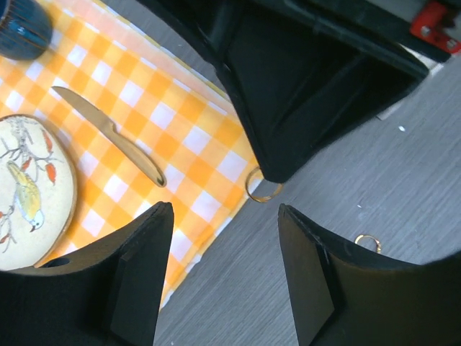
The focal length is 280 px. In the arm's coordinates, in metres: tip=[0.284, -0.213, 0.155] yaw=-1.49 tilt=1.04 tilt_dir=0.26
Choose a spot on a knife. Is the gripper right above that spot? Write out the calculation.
Knife: pixel (94, 114)
Spot straight below the gripper: (266, 211)
Gap right in the picture ≈ -0.210 m
Gap up in the picture ≈ 0.119 m
Picture right, in the arm's axes = (cos(yaw), sin(yaw)) = (cos(-1.49), sin(-1.49)) = (0.081, -0.997)
Picture up, in the arm's axes = (-sin(yaw), cos(yaw)) = (0.997, 0.081)
Move = gap right × picture right + gap up × picture up = -0.210 × (0.081, -0.997) + 0.119 × (0.997, 0.081) = (0.102, 0.219) m
Target = tip + move = (0.284, -0.213) + (0.102, 0.219) = (0.386, 0.006) m
Distance to move = √(0.102² + 0.219²) = 0.242 m
Lined up (within 0.02 m)? 0.242 ≥ 0.02, so no
